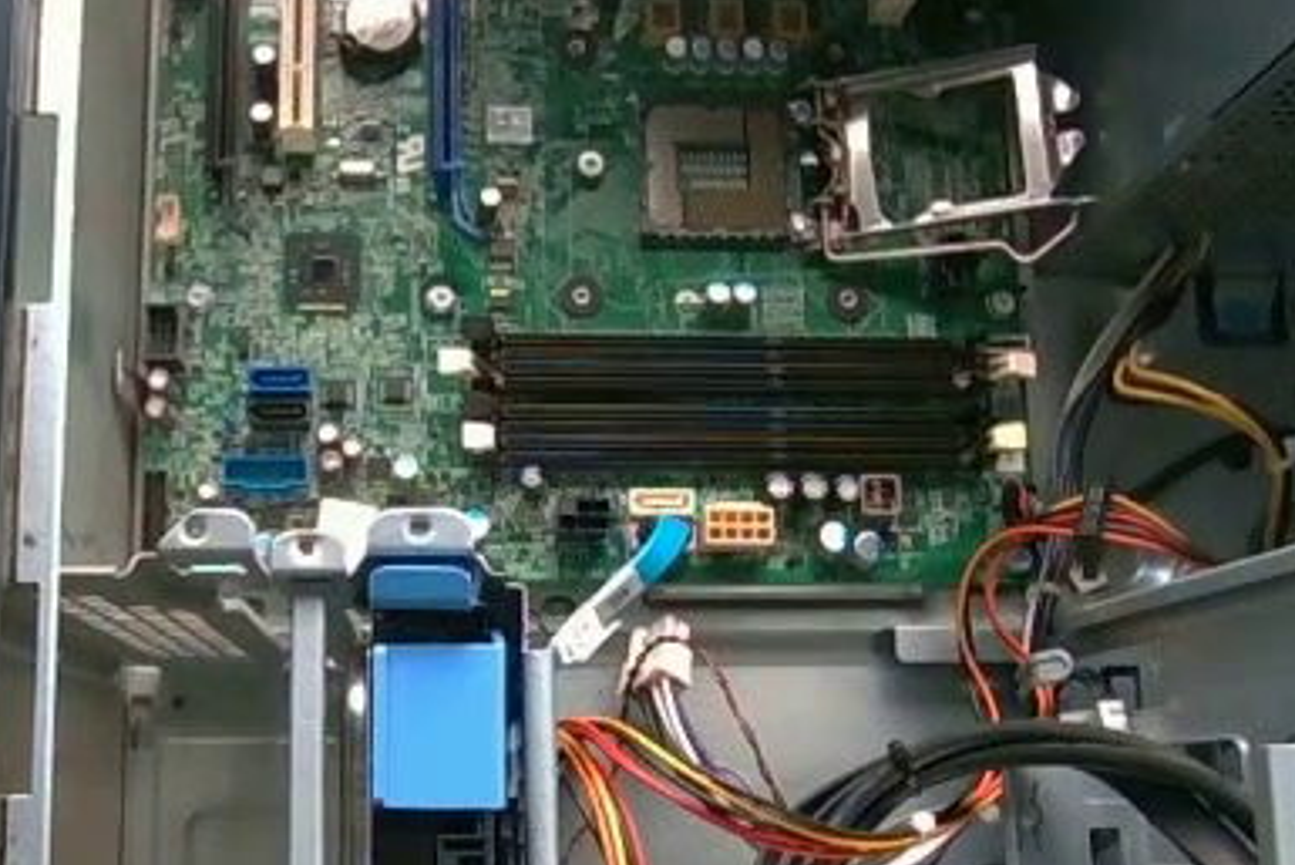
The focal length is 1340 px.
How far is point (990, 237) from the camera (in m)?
0.373
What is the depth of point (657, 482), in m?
0.367
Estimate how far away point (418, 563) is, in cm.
21.5
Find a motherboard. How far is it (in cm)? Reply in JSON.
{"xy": [607, 119], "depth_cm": 38.4}
